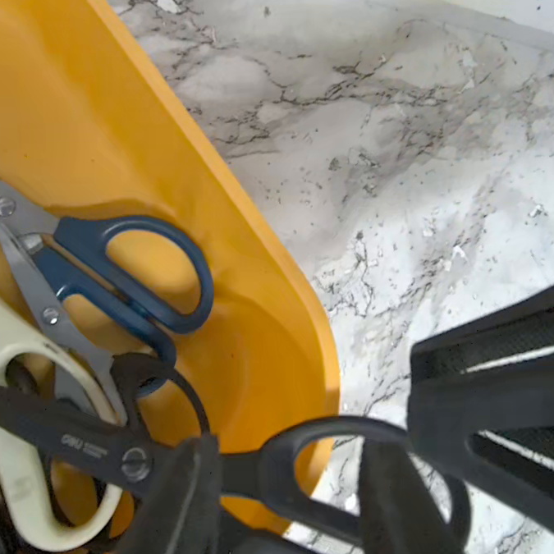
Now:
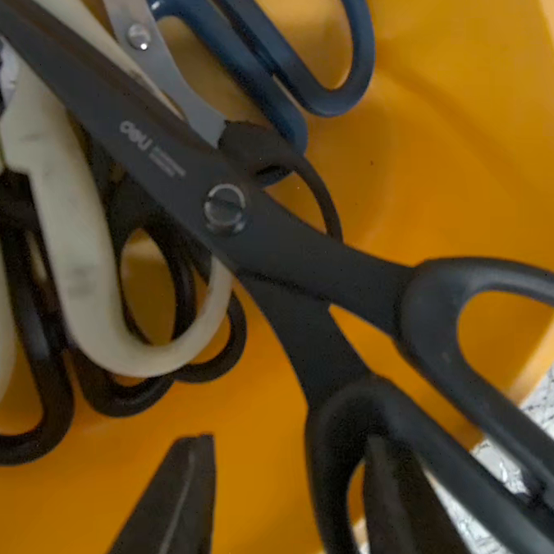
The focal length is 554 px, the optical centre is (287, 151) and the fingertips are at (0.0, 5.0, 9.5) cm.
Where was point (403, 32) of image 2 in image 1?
[224, 269]
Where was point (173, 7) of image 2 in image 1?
[72, 289]
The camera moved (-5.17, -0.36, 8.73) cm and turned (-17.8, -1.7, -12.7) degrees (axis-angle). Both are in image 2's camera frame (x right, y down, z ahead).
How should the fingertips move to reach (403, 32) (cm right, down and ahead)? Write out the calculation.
In image 1: (224, 269)
Lens distortion: small
Corrected for the turn = (224, 269) rotated by (17.8, 1.7, 12.7) degrees = (236, 82)
Shift in x = 236 - 403 = -167 px
Pixels from centre = 236 - 287 = -51 px
Depth = (focal length * move right - pixels from centre * move ahead) / shift = (554 * (-5.17) - (-51) * 8.73) / (-167) = (-2864.18 - (-445.23)) / (-167) = -2418.95 / (-167) = 14.5 cm
Right of the camera ≈ 3.0 cm
Down from the camera ≈ -2.9 cm
From the fingertips = (right, down, depth) - fingertips = (3.0, -2.9, 14.5) - (0.0, 5.0, 9.5) = (3.0, -7.9, 5.0) cm
Between the fingers? no
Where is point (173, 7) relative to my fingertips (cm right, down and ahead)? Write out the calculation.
In image 1: (72, 289)
Lens distortion: small
Corrected for the turn = (72, 289) rotated by (17.8, 1.7, 12.7) degrees = (88, 68)
Shift in x = 88 - 173 = -85 px
Pixels from centre = 88 - 287 = -199 px
Depth = (focal length * move right - pixels from centre * move ahead) / shift = (554 * (-5.17) - (-199) * 8.73) / (-85) = (-2864.18 - (-1737.27)) / (-85) = -1126.91 / (-85) = 13.3 cm
Right of the camera ≈ -2.7 cm
Down from the camera ≈ -3.2 cm
From the fingertips = (right, down, depth) - fingertips = (-2.7, -3.2, 13.3) - (0.0, 5.0, 9.5) = (-2.7, -8.2, 3.8) cm
Between the fingers? no
